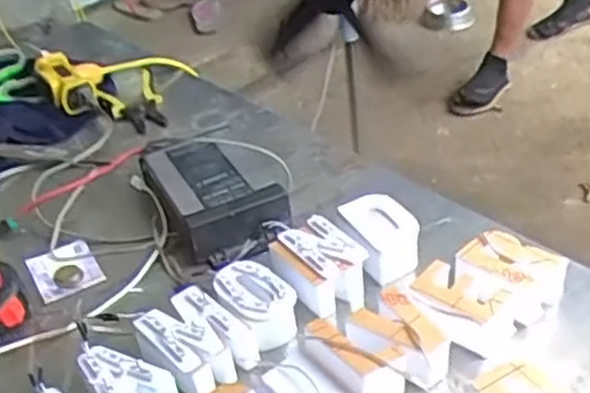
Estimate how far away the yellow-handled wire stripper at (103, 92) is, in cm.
107.9
